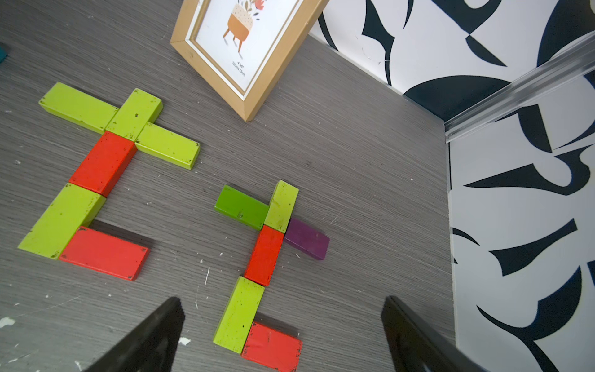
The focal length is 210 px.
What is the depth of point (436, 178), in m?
0.409
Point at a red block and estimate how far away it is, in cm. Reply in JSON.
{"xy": [96, 251], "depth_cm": 18.8}
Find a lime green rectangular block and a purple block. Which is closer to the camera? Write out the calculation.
Lime green rectangular block: pixel (234, 326), depth ~ 20.8 cm
Purple block: pixel (306, 239), depth ~ 26.2 cm
Compare the depths: 20.8 < 26.2
Answer: lime green rectangular block
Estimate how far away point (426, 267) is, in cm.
33.0
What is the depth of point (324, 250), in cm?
26.6
